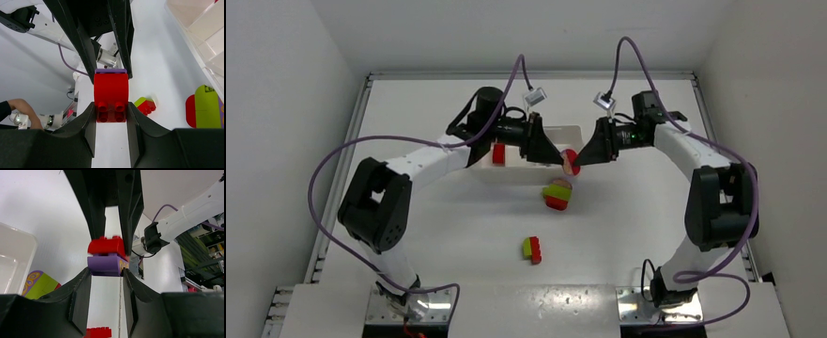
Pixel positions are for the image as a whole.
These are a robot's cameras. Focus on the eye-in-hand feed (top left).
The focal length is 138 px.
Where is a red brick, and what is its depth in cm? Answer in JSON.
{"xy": [111, 91], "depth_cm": 12.3}
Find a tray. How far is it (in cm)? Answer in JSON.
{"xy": [183, 28], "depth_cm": 25.5}
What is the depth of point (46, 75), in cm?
129.1
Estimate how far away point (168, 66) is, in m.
0.37
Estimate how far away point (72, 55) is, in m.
1.14
